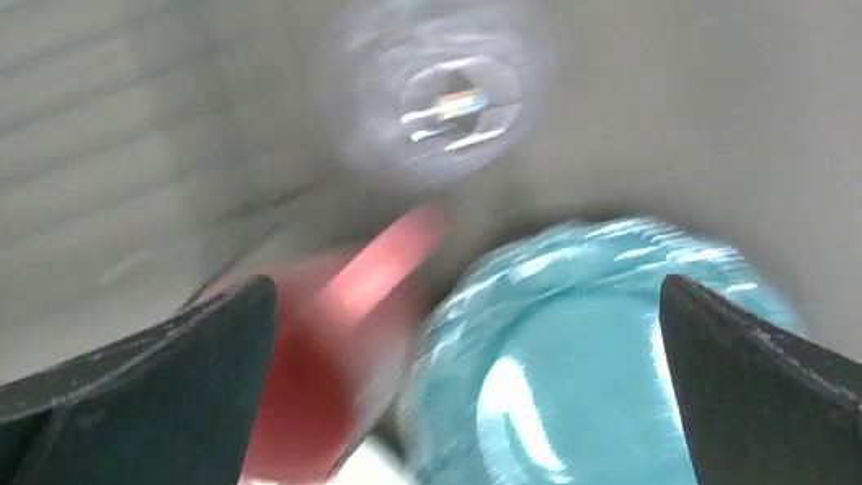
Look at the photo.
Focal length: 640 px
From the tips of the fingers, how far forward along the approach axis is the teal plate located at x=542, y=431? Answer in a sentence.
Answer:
Measured along the approach axis, the fingertips are short of the teal plate located at x=542, y=431 by 43 millimeters.
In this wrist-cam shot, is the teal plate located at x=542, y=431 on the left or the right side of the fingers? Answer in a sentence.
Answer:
With the gripper as reference, the teal plate located at x=542, y=431 sits to the right.
